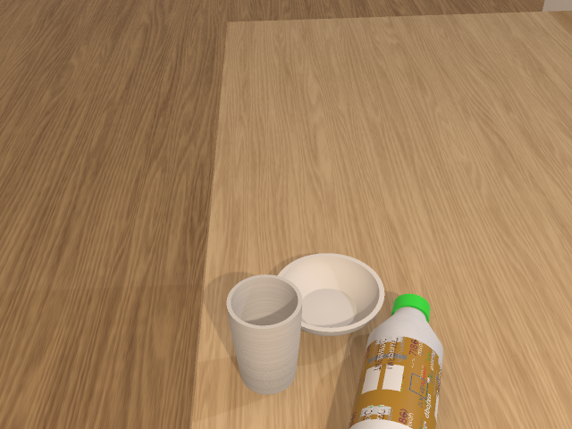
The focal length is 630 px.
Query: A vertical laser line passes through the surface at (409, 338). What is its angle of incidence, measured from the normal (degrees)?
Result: 5
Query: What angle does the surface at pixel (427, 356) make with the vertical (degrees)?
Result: 54
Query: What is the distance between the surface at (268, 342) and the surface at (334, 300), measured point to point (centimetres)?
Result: 12.5
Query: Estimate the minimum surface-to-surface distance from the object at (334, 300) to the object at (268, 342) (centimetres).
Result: 0.8
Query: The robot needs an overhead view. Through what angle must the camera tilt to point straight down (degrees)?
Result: 52
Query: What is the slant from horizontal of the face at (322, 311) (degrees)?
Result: 0
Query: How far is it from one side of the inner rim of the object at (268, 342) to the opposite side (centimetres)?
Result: 4.8
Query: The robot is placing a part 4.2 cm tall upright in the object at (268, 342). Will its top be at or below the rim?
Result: Yes.
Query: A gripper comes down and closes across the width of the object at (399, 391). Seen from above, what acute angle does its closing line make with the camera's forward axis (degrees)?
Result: 75
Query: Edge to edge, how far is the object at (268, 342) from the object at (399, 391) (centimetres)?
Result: 4.9
